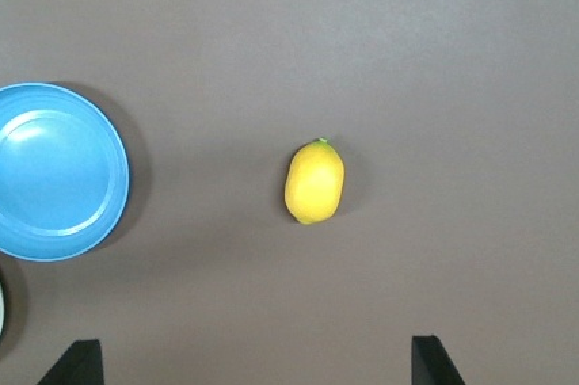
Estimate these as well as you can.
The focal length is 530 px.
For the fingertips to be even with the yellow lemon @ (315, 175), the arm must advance 36.2 centimetres.
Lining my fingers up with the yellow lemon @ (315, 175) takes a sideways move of 3.6 centimetres right.
